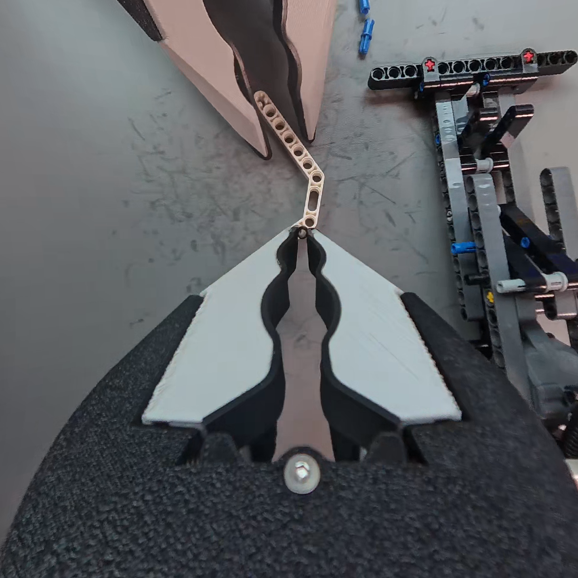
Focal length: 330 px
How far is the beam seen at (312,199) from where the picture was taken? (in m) approx. 0.167 m
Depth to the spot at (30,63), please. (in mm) approx. 164 mm
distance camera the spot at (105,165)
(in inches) approx. 6.7 in
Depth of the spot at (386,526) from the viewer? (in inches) approx. 1.9 in
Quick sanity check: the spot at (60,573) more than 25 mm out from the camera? yes
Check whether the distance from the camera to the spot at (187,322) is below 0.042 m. no
